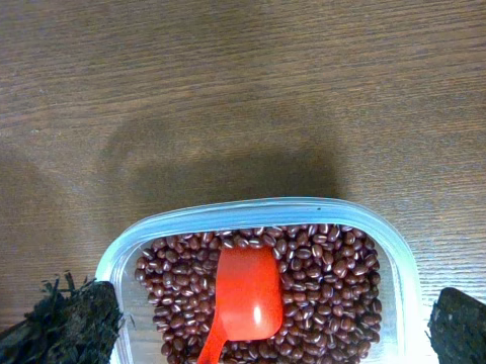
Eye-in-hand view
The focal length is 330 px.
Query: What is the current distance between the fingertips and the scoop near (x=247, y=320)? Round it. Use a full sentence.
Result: From the end effector fingertips to the scoop near (x=247, y=320) it is 8 centimetres.
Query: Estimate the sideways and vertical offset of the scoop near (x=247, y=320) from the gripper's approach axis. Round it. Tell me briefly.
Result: The gripper should go 2 centimetres left and 6 centimetres down.
